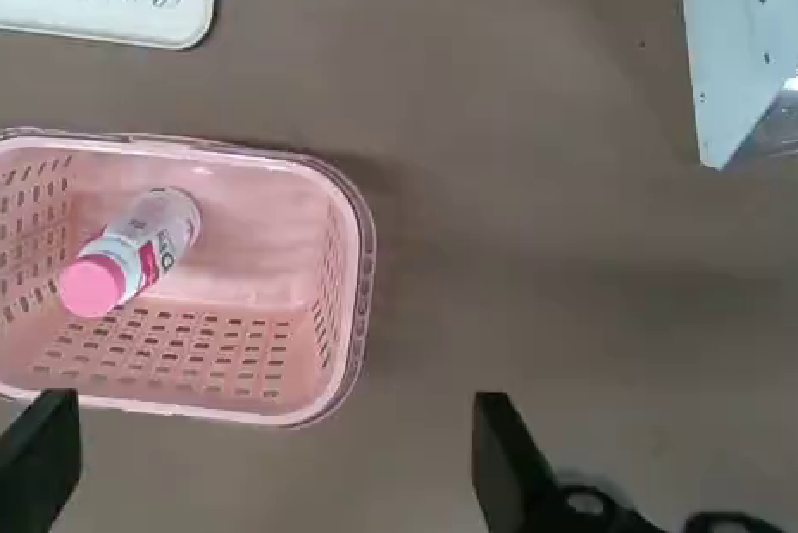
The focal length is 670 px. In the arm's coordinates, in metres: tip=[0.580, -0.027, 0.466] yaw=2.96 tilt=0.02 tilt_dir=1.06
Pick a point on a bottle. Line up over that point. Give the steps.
Bottle: pixel (143, 244)
Where the gripper would land: (319, 164)
Offset right in the picture ≈ -0.122 m
Offset up in the picture ≈ -0.038 m
Picture right, in the arm's axes = (cos(yaw), sin(yaw)) = (cos(2.96), sin(2.96)) = (-0.984, 0.181)
Picture up, in the arm's axes = (-sin(yaw), cos(yaw)) = (-0.181, -0.984)
Move = offset right × picture right + offset up × picture up = -0.122 × (-0.984, 0.181) + (-0.038) × (-0.181, -0.984) = (0.127, 0.015) m
Goal = tip + move = (0.580, -0.027) + (0.127, 0.015) = (0.707, -0.012) m
Distance to move = √(0.127² + 0.015²) = 0.128 m
Already lined up (within 0.02 m)? 0.128 ≥ 0.02, so no
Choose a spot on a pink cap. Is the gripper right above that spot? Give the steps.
Pink cap: pixel (93, 282)
Where the gripper would land: (319, 164)
Offset right in the picture ≈ -0.140 m
Offset up in the picture ≈ -0.050 m
Picture right, in the arm's axes = (cos(yaw), sin(yaw)) = (cos(2.96), sin(2.96)) = (-0.984, 0.181)
Picture up, in the arm's axes = (-sin(yaw), cos(yaw)) = (-0.181, -0.984)
Move = offset right × picture right + offset up × picture up = -0.140 × (-0.984, 0.181) + (-0.050) × (-0.181, -0.984) = (0.147, 0.024) m
Goal = tip + move = (0.580, -0.027) + (0.147, 0.024) = (0.727, -0.003) m
Distance to move = √(0.147² + 0.024²) = 0.149 m
Lined up (within 0.02 m)? 0.149 ≥ 0.02, so no
